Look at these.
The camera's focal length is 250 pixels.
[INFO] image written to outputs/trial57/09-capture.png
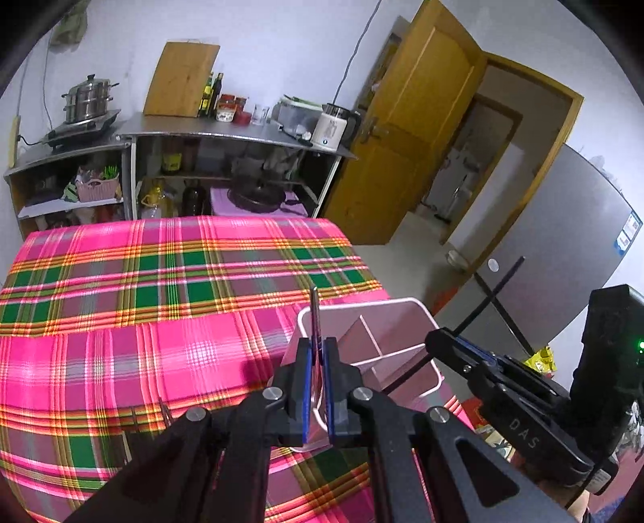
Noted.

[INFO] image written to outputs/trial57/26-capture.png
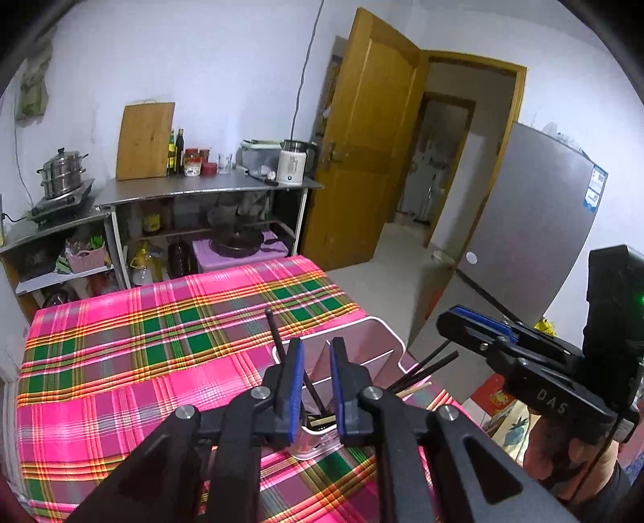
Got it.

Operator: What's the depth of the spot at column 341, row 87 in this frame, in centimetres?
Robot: 109.6
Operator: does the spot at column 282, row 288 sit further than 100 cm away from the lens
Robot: no
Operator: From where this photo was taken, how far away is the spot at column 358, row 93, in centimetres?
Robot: 116.6
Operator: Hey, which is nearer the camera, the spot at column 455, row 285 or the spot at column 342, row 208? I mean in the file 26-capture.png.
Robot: spot at column 455, row 285
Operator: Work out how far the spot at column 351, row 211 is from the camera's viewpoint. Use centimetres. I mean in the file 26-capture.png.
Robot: 175.3
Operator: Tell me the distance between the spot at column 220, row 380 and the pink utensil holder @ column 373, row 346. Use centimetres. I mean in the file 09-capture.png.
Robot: 17.8
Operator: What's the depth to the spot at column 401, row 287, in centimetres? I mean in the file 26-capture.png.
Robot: 203.6
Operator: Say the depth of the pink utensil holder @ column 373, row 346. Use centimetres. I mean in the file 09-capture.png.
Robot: 21.9
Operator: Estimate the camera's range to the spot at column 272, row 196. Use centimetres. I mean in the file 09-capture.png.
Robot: 126.8
